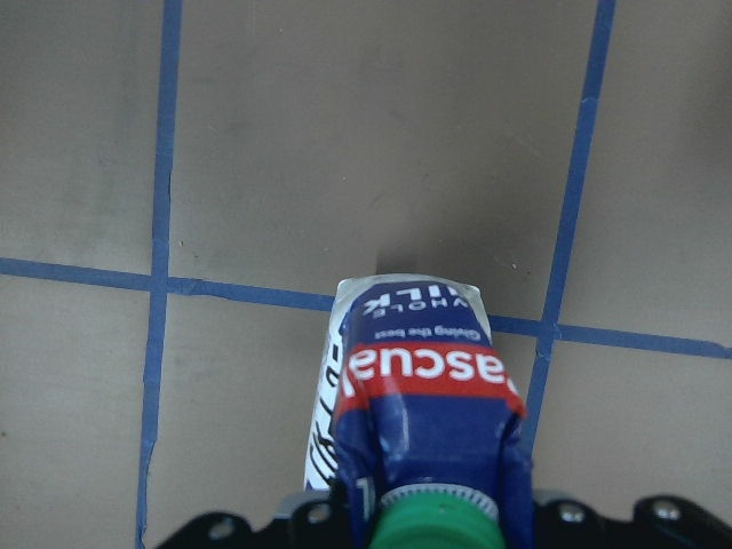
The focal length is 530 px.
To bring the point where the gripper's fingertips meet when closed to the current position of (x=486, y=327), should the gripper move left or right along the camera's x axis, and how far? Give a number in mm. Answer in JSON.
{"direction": "right", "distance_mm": 39}

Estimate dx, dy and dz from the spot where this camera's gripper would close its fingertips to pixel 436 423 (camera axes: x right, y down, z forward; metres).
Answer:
(0.004, -0.023, -0.038)

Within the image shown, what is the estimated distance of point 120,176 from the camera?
0.308m

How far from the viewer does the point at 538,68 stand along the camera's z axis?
29.8 cm

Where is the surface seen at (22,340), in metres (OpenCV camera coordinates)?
(-0.212, 0.040, 0.324)

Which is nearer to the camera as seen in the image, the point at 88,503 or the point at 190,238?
the point at 190,238

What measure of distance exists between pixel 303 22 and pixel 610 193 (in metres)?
0.200

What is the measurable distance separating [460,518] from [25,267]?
31.1cm

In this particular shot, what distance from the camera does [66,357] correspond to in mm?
326

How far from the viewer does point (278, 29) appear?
0.965ft

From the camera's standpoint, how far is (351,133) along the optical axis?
30.4 cm

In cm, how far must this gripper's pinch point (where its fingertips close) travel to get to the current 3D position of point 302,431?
18.8

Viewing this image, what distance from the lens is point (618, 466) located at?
33.9 centimetres

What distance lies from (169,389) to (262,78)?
195mm

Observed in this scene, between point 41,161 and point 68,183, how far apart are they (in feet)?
0.062

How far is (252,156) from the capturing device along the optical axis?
30.6cm

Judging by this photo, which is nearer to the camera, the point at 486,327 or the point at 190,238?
the point at 486,327

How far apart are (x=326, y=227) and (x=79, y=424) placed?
0.201 m

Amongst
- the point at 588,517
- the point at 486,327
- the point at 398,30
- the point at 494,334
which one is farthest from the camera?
the point at 494,334

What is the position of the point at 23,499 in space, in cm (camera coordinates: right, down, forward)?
(-22.4, 14.6, 34.3)

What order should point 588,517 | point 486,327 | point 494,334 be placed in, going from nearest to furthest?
point 588,517, point 486,327, point 494,334

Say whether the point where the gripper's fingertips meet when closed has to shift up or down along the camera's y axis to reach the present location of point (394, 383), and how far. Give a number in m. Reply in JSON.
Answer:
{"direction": "up", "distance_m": 0.031}

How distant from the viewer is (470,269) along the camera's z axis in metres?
0.318

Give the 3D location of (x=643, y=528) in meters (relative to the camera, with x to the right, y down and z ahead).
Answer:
(0.055, 0.051, 0.105)

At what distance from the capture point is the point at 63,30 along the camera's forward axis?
11.56 inches

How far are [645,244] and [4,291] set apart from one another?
0.385 meters
